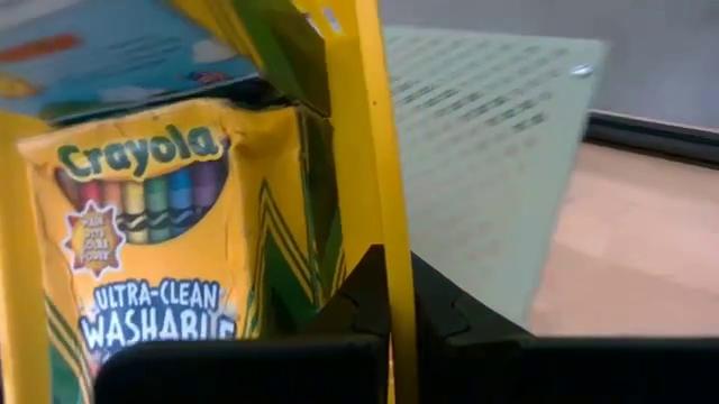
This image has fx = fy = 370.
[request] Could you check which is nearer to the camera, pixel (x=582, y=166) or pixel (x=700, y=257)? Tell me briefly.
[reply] pixel (x=700, y=257)
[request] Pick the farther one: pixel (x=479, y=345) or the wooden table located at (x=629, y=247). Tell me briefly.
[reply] My answer is the wooden table located at (x=629, y=247).
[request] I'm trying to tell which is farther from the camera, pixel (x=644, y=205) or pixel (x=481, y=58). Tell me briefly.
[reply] Farther: pixel (x=644, y=205)
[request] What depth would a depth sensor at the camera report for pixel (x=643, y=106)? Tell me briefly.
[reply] About 32.8 centimeters.
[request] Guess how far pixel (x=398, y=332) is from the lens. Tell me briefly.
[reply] 7.1 centimeters, roughly.
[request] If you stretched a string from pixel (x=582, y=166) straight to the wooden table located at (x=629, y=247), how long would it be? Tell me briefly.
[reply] Straight line: 7.9 centimeters.
